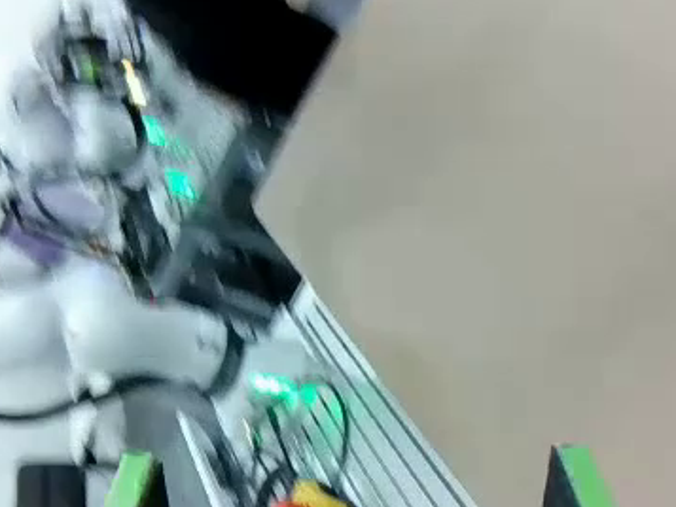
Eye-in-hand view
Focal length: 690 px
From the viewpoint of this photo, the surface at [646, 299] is 47 cm away.
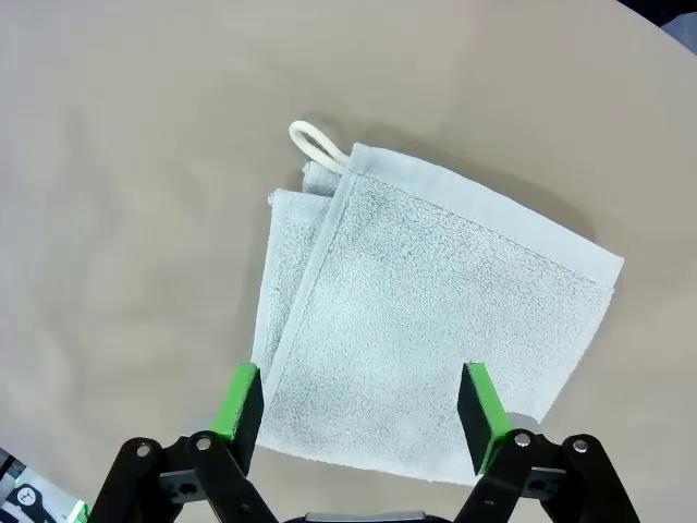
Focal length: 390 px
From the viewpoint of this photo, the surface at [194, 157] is 20 cm away.
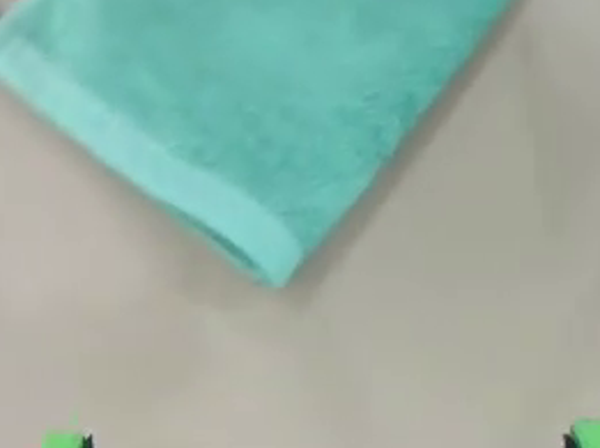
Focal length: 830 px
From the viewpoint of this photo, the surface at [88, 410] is 32 cm away.
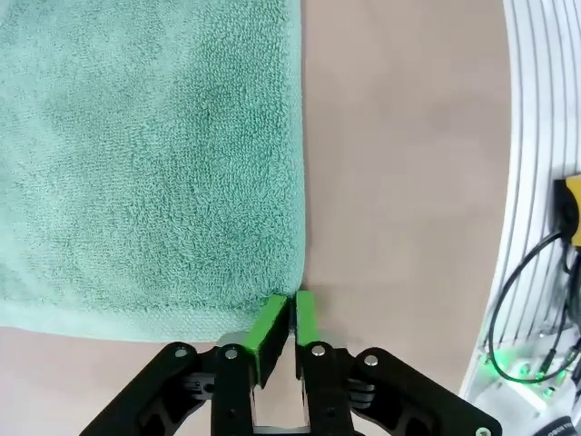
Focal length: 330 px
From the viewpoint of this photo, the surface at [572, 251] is 33 cm away.
